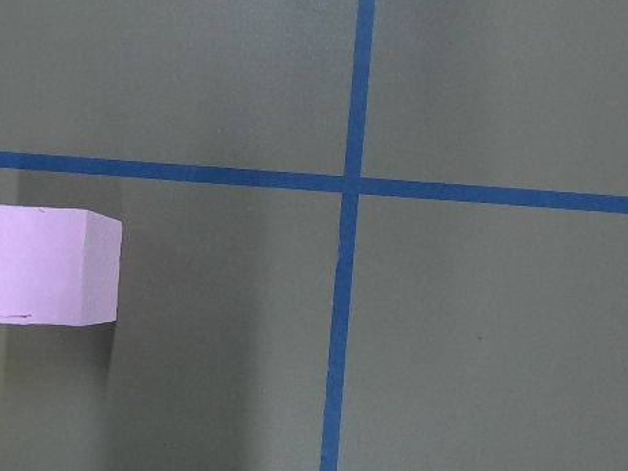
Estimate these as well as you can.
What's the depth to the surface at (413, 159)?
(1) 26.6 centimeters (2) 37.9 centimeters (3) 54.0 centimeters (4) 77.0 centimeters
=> (2) 37.9 centimeters
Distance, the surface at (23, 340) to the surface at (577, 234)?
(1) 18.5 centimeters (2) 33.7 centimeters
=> (2) 33.7 centimeters
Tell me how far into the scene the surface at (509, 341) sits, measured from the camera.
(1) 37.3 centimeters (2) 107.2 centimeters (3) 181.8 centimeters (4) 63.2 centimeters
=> (1) 37.3 centimeters
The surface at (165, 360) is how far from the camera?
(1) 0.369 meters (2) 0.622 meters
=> (1) 0.369 meters
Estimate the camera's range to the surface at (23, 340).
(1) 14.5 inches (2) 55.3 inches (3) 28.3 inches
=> (1) 14.5 inches
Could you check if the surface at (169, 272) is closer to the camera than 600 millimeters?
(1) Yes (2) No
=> (1) Yes
